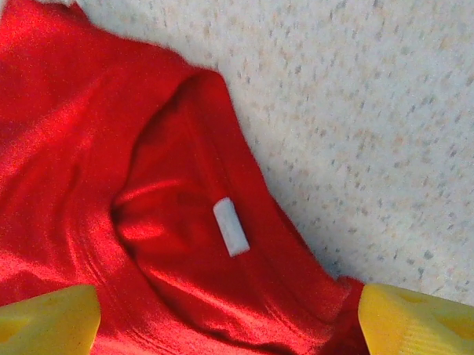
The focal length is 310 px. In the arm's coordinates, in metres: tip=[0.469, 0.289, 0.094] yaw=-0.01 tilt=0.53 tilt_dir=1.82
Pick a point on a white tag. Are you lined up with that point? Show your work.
White tag: at (231, 227)
Spot straight below the gripper: (245, 262)
Error right in the image ≈ -0.007 m
Error up in the image ≈ 0.018 m
Image right, in the arm's axes = (cos(yaw), sin(yaw)) = (cos(-0.01), sin(-0.01)) = (1.000, -0.010)
Image up, in the arm's axes = (-sin(yaw), cos(yaw)) = (0.010, 1.000)
Move = error right × image right + error up × image up = -0.007 × (1.000, -0.010) + 0.018 × (0.010, 1.000) = (-0.007, 0.018) m
Goal = tip + move = (0.469, 0.289) + (-0.007, 0.018) = (0.462, 0.307) m
Distance to move = √((-0.007)² + 0.018²) = 0.019 m
Lined up (within 0.02 m)? 0.019 < 0.02, so yes
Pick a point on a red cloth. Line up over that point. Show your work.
Red cloth: at (108, 143)
Spot straight below the gripper: (245, 262)
Error right in the image ≈ -0.073 m
Error up in the image ≈ 0.062 m
Image right, in the arm's axes = (cos(yaw), sin(yaw)) = (cos(-0.01), sin(-0.01)) = (1.000, -0.010)
Image up, in the arm's axes = (-sin(yaw), cos(yaw)) = (0.010, 1.000)
Move = error right × image right + error up × image up = -0.073 × (1.000, -0.010) + 0.062 × (0.010, 1.000) = (-0.072, 0.063) m
Goal = tip + move = (0.469, 0.289) + (-0.072, 0.063) = (0.397, 0.352) m
Distance to move = √((-0.072)² + 0.063²) = 0.096 m
Lined up already (within 0.02 m)? 0.096 ≥ 0.02, so no
